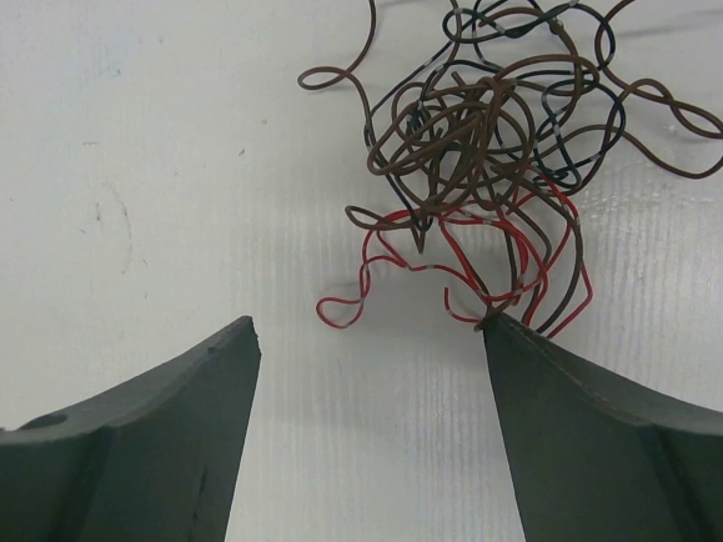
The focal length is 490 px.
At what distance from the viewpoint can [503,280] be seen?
0.601 ft

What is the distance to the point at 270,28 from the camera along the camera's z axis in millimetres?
206

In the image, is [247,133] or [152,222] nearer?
[247,133]

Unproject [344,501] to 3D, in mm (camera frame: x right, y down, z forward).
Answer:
(-8, 100, 212)

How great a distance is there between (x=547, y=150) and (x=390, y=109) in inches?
2.45

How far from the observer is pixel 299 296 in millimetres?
212

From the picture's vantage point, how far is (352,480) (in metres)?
0.210

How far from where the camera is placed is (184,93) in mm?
222

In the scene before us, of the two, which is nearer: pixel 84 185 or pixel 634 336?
pixel 634 336

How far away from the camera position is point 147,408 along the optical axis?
0.082 meters

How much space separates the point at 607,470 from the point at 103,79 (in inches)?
10.28

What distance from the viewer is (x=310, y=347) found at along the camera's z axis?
8.34 inches

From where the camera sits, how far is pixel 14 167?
10.19 inches

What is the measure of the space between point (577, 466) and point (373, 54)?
6.53 inches

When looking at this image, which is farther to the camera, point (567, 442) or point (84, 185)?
point (84, 185)

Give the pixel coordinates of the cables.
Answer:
(468, 130)

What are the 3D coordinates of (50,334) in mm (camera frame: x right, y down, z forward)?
(-164, 33, 260)

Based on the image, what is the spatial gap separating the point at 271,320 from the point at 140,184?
9.3 cm
